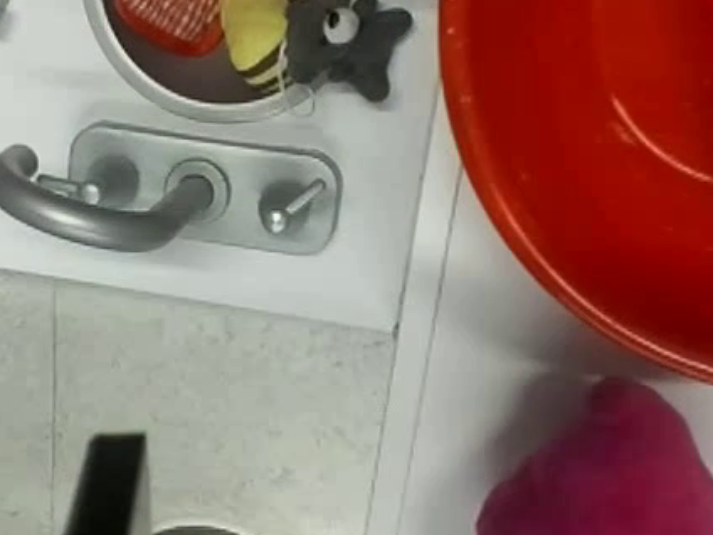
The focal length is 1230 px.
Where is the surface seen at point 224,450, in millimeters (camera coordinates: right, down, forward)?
(-136, 187, 1246)

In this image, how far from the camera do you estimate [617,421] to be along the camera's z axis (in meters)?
0.296

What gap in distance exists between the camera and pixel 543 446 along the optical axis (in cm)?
31.7

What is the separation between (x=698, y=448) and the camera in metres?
0.330

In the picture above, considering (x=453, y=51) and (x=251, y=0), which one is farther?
(x=251, y=0)

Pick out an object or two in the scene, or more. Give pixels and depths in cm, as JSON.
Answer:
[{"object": "faucet", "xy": [110, 219], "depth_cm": 56.4}, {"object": "purple toy", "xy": [606, 522], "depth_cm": 29.3}, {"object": "toy sink", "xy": [227, 83], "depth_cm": 70.7}]

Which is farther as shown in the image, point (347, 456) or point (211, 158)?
point (347, 456)

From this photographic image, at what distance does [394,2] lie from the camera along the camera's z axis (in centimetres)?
68.0

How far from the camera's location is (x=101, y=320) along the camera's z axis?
48.14 inches

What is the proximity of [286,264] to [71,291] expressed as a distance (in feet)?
1.832

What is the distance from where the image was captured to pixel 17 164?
59.9cm

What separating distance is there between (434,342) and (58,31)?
1.455 ft

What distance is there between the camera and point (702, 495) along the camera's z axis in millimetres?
299

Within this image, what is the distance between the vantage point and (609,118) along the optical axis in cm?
30.5

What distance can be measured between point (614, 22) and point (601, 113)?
0.071 ft

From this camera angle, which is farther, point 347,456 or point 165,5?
point 347,456

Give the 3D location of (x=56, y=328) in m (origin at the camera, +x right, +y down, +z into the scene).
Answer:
(-0.305, 0.062, 1.230)

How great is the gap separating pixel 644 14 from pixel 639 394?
9.0 cm
